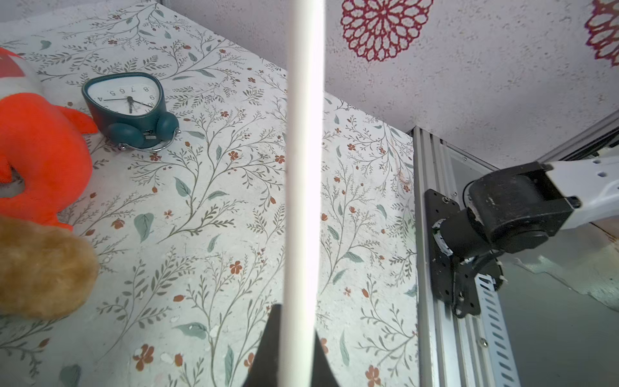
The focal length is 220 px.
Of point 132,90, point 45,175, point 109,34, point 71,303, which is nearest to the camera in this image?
point 71,303

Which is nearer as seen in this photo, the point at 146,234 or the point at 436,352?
the point at 146,234

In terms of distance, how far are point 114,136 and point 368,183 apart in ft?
1.239

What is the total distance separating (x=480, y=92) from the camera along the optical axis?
1.544 feet

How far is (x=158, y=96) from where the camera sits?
287 millimetres

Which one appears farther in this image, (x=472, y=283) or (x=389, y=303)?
(x=472, y=283)

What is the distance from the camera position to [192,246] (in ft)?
0.815

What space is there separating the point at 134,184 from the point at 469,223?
1.484ft

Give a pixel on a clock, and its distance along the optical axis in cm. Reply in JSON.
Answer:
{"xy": [128, 107], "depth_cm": 26.5}

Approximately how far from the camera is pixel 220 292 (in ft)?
0.761

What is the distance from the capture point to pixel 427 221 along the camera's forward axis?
0.375 meters

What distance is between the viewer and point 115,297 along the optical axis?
0.672 ft

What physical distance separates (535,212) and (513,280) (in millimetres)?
208

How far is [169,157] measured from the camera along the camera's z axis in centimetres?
30.1

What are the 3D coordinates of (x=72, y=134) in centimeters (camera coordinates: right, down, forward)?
(-23.6, -5.6, 23.1)

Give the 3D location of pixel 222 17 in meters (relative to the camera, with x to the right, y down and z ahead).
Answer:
(-0.184, -0.415, 0.553)

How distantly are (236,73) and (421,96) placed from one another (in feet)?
1.409

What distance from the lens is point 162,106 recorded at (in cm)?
29.0
